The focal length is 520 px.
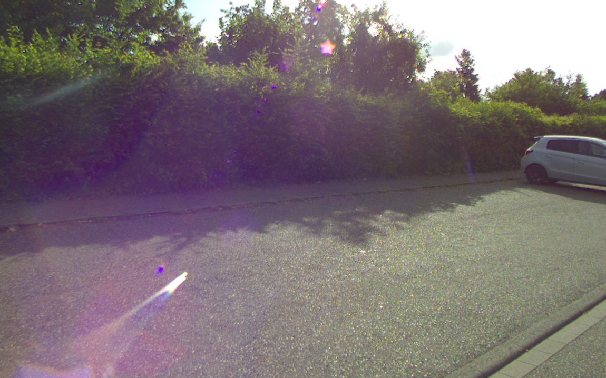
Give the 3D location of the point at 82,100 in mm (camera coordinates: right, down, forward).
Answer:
(-3666, -1410, 8286)

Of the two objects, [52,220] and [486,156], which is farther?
[486,156]

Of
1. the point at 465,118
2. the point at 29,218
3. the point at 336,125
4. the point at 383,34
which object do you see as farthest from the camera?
the point at 383,34

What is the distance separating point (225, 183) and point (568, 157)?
1076 centimetres

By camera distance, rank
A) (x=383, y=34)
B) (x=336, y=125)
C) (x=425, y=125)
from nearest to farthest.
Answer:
(x=336, y=125) < (x=425, y=125) < (x=383, y=34)

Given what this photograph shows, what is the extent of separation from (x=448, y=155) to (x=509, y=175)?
2.04m

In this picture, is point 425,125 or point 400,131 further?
point 425,125

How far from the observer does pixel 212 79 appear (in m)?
10.7

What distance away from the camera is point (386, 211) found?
31.2 feet

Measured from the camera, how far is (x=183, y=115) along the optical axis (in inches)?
384

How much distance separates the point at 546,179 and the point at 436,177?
375cm

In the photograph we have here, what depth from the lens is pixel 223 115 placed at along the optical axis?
1035 centimetres

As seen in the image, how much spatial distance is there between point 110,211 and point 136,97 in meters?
2.48

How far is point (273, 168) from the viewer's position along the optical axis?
38.2 ft

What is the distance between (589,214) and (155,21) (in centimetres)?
1426

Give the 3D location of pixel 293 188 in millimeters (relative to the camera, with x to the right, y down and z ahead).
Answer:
(-226, -25, 11179)

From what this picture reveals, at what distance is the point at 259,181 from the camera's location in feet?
37.0

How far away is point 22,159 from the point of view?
25.1 ft

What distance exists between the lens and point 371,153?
47.3ft

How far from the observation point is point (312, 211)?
892 cm

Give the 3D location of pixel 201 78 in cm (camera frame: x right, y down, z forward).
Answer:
(-208, -217, 1044)

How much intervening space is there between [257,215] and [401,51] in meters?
12.8
